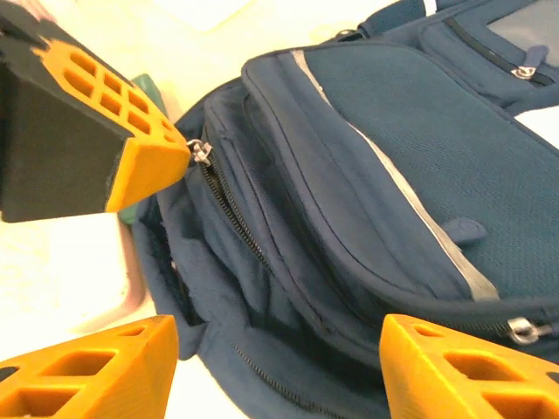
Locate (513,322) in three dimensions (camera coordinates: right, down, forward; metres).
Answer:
(0.087, 0.043, 0.126)

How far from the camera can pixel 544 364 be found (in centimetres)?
6.6

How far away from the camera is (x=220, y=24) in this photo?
18.35 inches

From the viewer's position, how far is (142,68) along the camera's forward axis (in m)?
0.472

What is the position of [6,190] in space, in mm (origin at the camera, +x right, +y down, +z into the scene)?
(-77, -5, 95)

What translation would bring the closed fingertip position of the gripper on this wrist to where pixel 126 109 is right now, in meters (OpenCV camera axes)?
(-0.058, -0.072, 0.032)

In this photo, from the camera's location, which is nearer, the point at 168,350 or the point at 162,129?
the point at 168,350

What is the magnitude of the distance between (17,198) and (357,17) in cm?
44.4

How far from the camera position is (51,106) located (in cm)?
10.0

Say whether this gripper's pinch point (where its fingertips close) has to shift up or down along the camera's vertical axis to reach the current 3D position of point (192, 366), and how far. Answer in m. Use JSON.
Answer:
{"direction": "down", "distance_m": 0.085}

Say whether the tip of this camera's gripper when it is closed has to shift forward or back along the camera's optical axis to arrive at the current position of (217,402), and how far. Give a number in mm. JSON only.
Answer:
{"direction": "forward", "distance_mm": 151}

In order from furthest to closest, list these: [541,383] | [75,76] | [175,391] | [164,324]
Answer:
[175,391] → [75,76] → [164,324] → [541,383]

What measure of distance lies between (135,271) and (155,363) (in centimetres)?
24.4

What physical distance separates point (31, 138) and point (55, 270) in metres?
0.260

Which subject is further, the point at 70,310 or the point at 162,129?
the point at 70,310

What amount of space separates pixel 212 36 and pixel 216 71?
0.073 m

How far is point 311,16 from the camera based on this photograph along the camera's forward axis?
45.0cm

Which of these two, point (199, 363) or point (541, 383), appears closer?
point (541, 383)

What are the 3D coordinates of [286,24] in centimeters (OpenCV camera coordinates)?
(0.6, -24.5, 45.1)

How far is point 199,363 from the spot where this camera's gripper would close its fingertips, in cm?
19.7

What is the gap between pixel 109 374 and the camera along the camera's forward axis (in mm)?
62

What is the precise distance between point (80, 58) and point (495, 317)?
18.3 centimetres

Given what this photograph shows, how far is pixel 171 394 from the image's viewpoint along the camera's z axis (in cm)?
25.4

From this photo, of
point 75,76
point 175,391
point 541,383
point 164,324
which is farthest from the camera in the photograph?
point 175,391

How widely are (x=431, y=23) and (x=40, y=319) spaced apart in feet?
1.453

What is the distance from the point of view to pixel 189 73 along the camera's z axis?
0.443 meters

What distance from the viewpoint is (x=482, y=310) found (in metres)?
0.127
